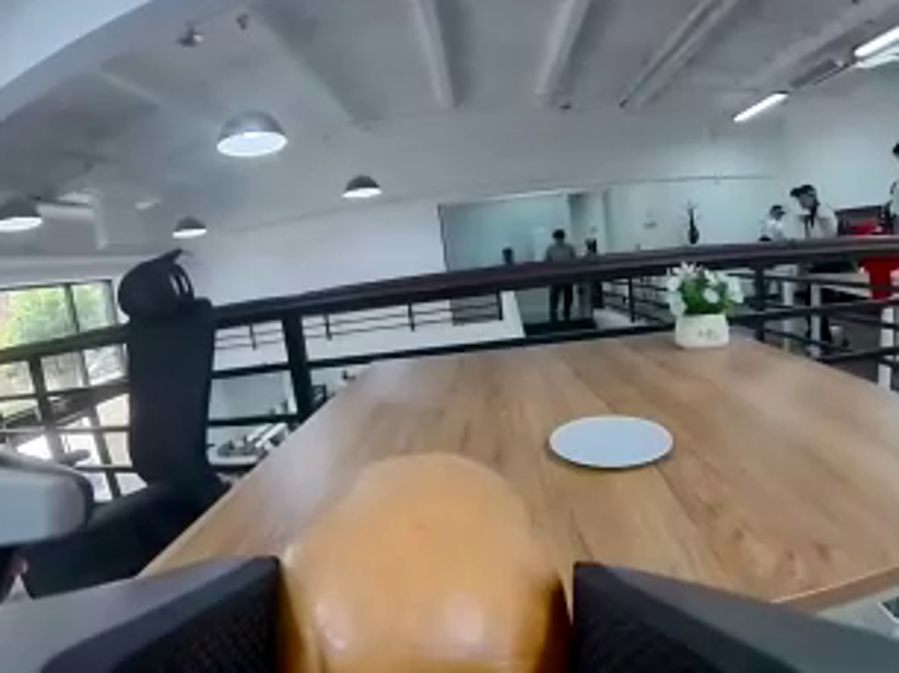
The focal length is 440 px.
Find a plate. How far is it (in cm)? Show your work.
Pixel: (609, 442)
Opposite edges: (547, 443), (674, 443)
Apparent span = 674 − 547 = 127 px
Real span ≈ 16.1 cm
Depth = focal length × real span / apparent span = 440 × 16.1 / 127 = 55.8 cm
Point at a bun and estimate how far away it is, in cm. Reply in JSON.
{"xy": [427, 624], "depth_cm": 7.3}
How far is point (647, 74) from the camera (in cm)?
502.6
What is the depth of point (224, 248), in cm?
667.6
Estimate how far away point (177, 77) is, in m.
3.95
